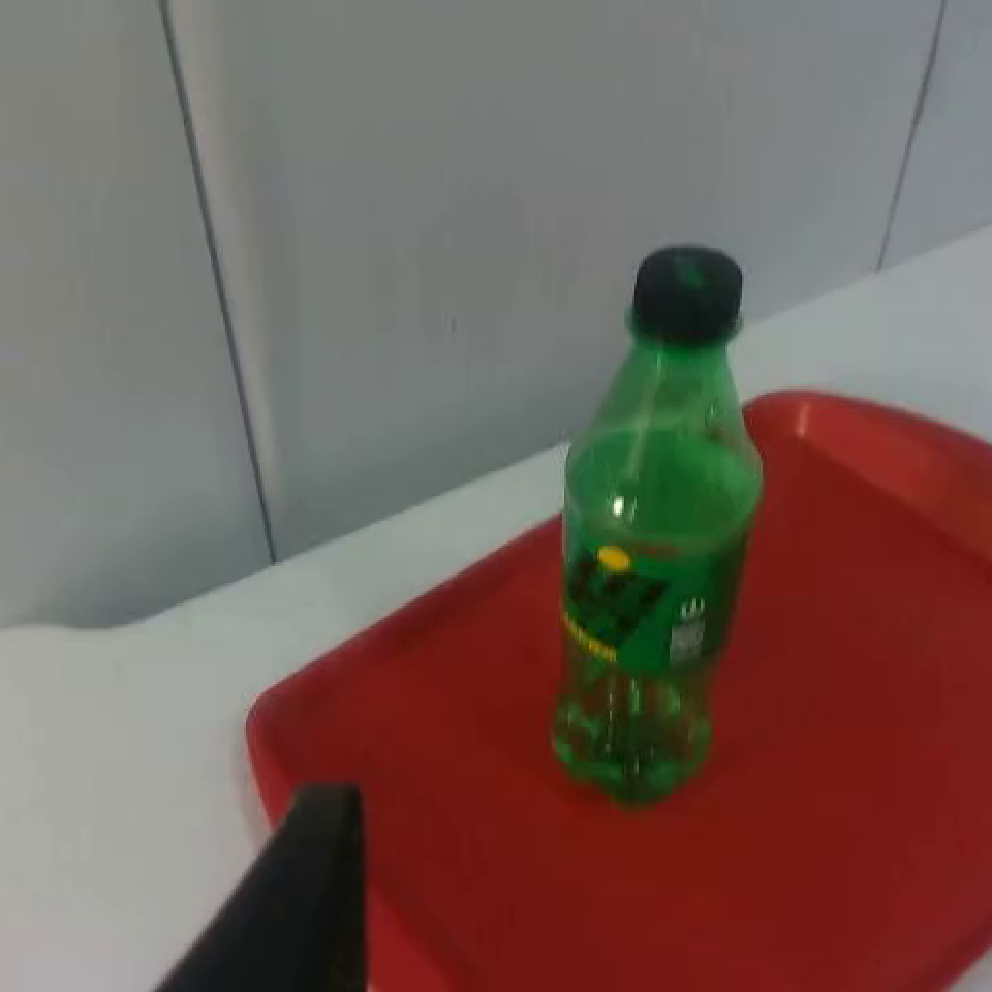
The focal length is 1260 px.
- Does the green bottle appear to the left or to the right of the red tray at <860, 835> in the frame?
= left
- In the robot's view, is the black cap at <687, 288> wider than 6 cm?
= No.
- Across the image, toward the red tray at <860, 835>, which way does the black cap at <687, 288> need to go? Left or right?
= right
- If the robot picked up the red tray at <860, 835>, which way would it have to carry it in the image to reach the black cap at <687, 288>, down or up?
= up
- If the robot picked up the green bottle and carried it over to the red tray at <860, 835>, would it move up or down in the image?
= down
